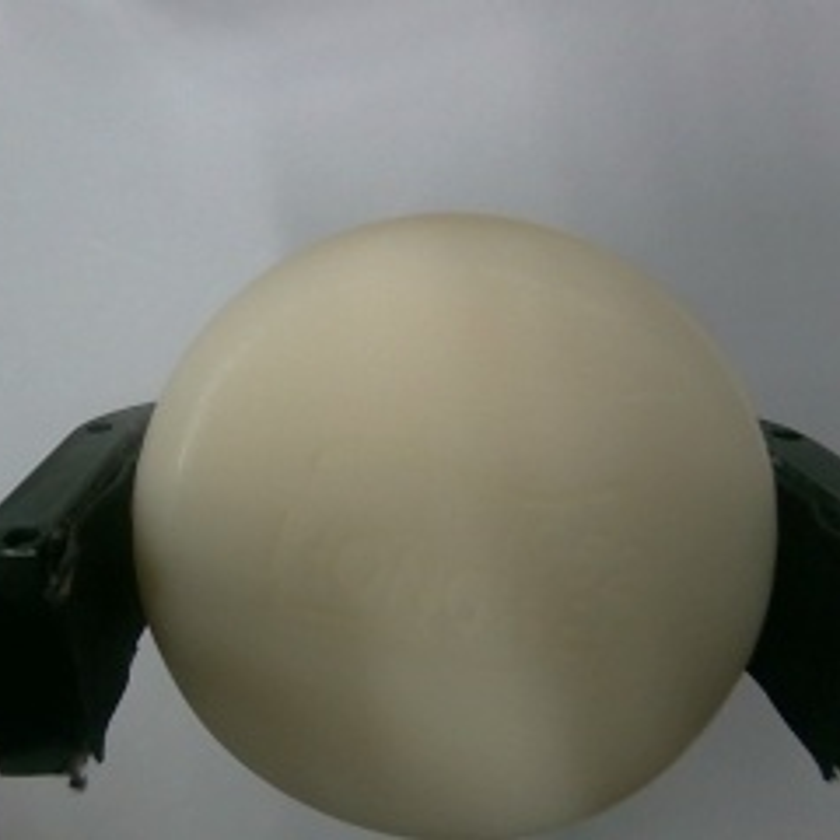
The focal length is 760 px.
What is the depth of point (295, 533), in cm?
7.3
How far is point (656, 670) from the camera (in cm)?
7.5
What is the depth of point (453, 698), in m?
0.074
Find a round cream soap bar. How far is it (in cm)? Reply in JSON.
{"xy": [453, 512], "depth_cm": 7.2}
